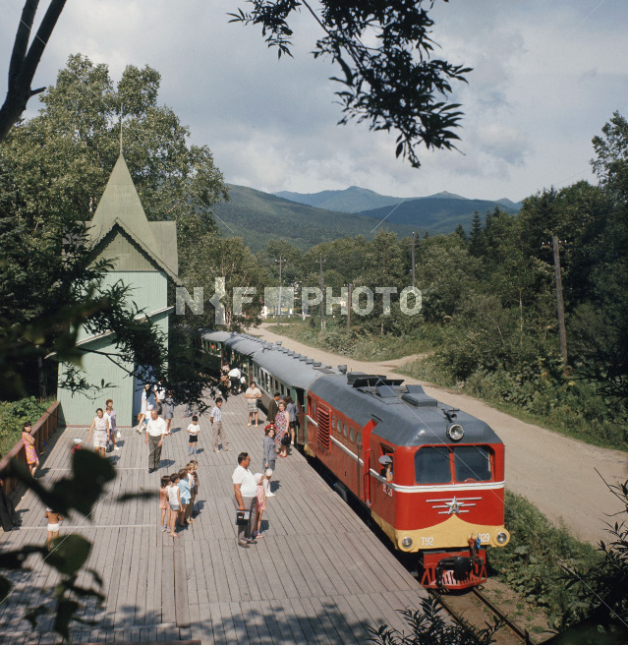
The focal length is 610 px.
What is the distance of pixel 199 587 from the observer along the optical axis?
976 centimetres

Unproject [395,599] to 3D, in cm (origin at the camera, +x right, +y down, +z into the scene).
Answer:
(124, 420, 942)

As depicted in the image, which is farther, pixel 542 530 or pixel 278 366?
pixel 278 366

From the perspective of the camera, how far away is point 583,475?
59.0 ft

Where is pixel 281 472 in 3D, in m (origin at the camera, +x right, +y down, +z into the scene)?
(-0.90, 4.13, 17.06)

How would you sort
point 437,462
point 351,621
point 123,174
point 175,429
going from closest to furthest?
point 351,621
point 437,462
point 175,429
point 123,174

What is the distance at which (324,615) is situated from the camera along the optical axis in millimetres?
8856

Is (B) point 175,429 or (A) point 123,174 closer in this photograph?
(B) point 175,429

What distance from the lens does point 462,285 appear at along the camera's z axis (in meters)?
50.5

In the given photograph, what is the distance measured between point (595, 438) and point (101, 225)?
19.6 metres

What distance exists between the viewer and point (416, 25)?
4278 millimetres

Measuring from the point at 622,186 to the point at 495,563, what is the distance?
25.0 metres

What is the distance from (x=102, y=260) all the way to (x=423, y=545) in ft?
22.5

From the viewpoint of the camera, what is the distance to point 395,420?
437 inches

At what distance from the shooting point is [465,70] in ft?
13.2

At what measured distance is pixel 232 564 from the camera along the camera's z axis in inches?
423

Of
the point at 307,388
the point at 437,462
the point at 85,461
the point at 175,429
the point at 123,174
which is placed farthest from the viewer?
the point at 123,174

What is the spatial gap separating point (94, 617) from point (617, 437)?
18798mm

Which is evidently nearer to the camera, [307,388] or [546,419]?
[307,388]

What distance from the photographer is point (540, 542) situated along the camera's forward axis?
11820 mm

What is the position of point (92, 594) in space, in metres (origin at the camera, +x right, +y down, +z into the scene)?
(-0.78, 0.95, 2.15)

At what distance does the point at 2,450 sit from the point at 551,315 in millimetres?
26073

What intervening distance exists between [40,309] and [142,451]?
1272 cm
